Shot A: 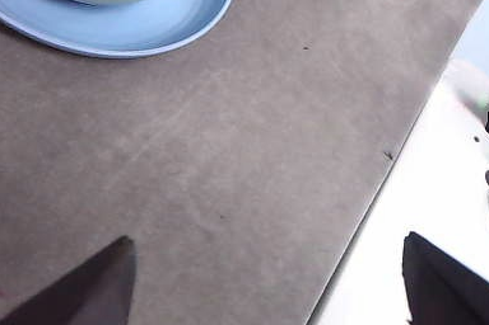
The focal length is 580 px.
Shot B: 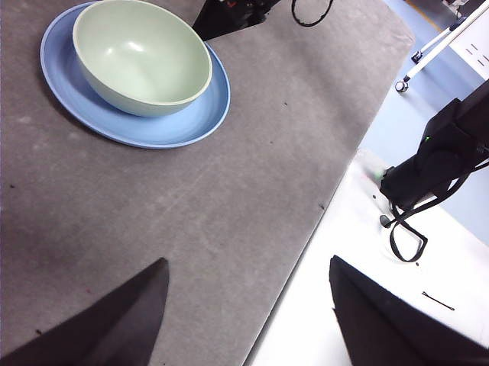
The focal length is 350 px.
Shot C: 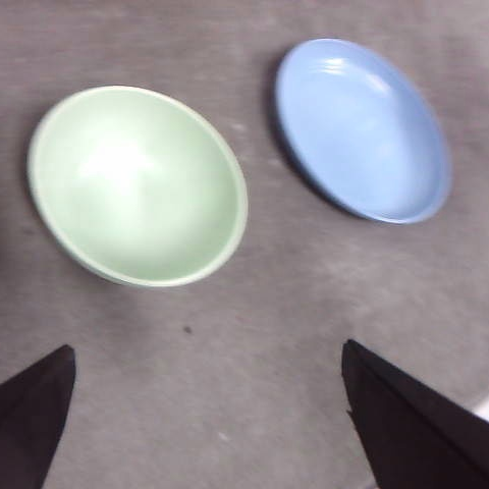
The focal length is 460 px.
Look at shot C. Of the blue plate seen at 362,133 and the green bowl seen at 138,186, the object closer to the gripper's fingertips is the green bowl.
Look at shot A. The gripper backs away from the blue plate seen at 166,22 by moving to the right.
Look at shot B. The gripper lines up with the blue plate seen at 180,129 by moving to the left.
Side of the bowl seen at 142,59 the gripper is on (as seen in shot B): right
